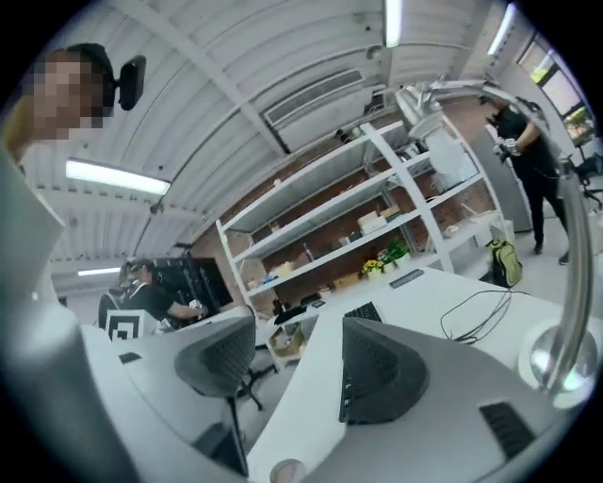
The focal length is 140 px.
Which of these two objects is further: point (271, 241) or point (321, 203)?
point (321, 203)

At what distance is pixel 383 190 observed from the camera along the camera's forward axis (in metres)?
1.693

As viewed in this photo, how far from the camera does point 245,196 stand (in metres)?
2.408

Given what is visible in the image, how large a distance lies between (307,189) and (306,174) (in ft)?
1.118

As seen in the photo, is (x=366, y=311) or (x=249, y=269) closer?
(x=366, y=311)

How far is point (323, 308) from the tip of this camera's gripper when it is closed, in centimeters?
131.9

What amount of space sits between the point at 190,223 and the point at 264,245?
7.765ft

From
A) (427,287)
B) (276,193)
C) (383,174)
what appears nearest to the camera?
(427,287)

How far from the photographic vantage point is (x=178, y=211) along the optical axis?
6.741 ft

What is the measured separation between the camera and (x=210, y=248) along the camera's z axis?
261.4 cm

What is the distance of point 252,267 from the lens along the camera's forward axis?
2.302m

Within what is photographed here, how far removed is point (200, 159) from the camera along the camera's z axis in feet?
5.366

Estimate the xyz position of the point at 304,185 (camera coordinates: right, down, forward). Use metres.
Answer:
(0.061, -0.746, 1.693)

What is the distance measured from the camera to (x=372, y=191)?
4.802 ft

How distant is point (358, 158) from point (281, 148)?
1191 millimetres

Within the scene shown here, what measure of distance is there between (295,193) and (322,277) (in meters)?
1.225

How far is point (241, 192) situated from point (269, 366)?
107.43 inches

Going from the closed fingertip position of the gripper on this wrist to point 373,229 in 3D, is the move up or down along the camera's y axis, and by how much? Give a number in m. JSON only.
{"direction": "up", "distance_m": 0.194}

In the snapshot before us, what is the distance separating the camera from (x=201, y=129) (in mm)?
1255

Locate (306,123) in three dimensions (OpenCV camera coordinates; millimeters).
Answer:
(91, -1631, 1564)

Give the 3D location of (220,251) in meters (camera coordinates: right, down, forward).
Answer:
(-1.510, 0.113, 2.533)

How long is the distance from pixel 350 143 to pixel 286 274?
1505mm

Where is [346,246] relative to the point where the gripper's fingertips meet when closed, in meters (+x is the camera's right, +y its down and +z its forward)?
(0.428, -0.042, 1.154)

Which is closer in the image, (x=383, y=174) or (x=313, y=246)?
(x=383, y=174)

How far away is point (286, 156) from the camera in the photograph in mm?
2049

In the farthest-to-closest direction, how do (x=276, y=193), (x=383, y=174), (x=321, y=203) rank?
(x=321, y=203)
(x=276, y=193)
(x=383, y=174)

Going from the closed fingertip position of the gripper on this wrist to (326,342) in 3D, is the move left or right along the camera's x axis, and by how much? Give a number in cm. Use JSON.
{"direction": "right", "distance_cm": 10.6}
